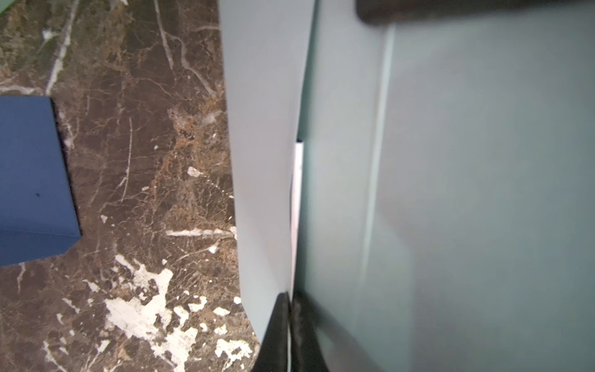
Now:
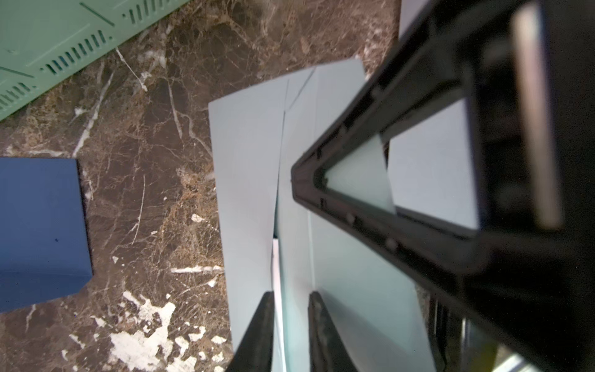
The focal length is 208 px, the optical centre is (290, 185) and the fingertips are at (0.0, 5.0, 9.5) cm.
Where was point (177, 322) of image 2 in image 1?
[175, 291]
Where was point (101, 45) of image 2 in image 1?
out of view
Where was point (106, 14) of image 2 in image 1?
out of view
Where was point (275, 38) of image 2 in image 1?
out of view
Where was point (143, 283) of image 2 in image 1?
[136, 247]
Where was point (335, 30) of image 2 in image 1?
out of view
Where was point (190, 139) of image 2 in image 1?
[183, 70]
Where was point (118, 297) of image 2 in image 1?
[110, 260]
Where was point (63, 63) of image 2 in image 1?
out of view
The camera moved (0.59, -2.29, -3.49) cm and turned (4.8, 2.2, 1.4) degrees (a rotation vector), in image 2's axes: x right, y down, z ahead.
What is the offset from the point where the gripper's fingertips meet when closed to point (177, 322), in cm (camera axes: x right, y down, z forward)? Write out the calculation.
In image 1: (175, 291)
Lens distortion: small
Without the rotation = (175, 291) rotated by (-4.8, -2.2, -1.4) degrees = (161, 320)
Parallax in x = 161 - 177 = -16 px
Pixels from centre = 161 - 290 = -129 px
Depth = (focal length * move right - pixels from centre * move ahead) / parallax = (208 * 0.59 - (-129) * (-3.49)) / (-16) = (122.72 - 450.21) / (-16) = -327.49 / (-16) = 20.5 cm
Right of the camera ≈ -11.2 cm
Down from the camera ≈ 12.7 cm
From the fingertips = (right, down, depth) - fingertips = (-11.2, 12.7, 20.5) - (0.0, 5.0, 9.5) = (-11.2, 7.7, 11.0) cm
Is that point where the fingertips would close? no
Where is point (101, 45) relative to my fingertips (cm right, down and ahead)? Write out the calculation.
In image 1: out of view, so can't triangulate
Estimated depth ≈ 16.4 cm
Right of the camera ≈ -14.9 cm
Down from the camera ≈ -10.4 cm
From the fingertips = (right, down, depth) - fingertips = (-14.9, -10.4, 16.4) - (0.0, 5.0, 9.5) = (-14.9, -15.4, 6.9) cm
Is that point where the fingertips would close? no
